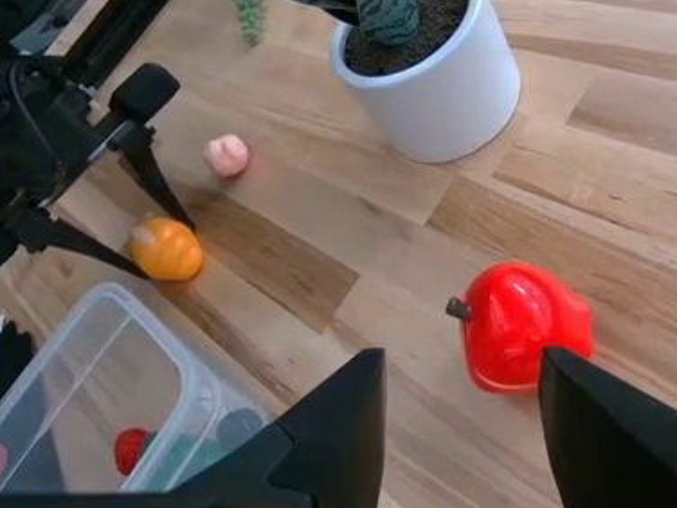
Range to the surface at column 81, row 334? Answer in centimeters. The surface at column 81, row 334 sits about 34.8 centimeters away.
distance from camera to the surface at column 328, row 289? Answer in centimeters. Around 37.0 centimeters.
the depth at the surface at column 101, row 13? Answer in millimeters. I'd estimate 715 millimeters.
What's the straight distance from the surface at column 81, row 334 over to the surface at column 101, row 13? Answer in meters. I get 0.504 meters.
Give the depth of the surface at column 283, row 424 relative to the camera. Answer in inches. It's about 3.0 inches away.
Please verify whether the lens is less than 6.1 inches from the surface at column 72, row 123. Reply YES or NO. NO
